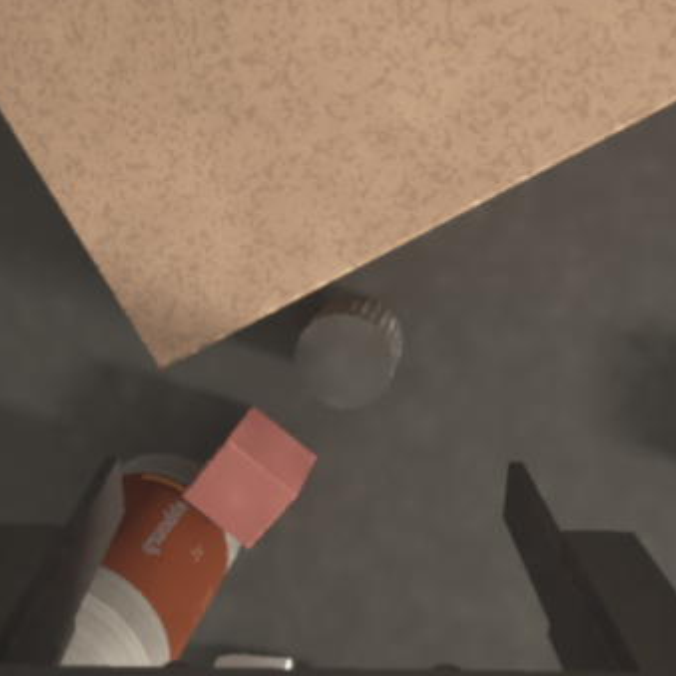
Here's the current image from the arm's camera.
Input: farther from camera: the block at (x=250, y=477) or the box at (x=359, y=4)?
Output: block
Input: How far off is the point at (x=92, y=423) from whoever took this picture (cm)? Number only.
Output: 26.1
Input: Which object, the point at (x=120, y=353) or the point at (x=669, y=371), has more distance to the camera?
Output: point at (x=120, y=353)
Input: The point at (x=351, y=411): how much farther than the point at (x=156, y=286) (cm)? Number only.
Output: 6.7
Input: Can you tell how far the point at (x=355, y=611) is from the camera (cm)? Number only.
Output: 26.3
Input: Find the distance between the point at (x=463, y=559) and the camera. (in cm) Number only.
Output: 24.8
